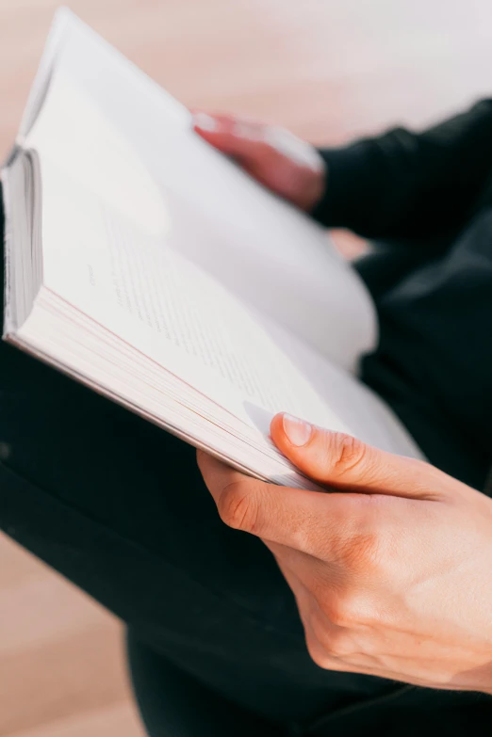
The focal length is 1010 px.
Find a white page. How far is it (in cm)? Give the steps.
Position in the image: (195, 321)
Opposite edges: (42, 219), (418, 454)
Size in the image = √((418 - 42)² + (454 - 219)²) = 443 px
Physical size ≈ 17.0 cm
Depth = focal length · physical size / size in the image = 1010 · 17.0 / 443 = 38.8 cm
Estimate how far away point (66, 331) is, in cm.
32.5
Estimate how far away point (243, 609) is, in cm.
45.0
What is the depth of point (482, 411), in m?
0.514
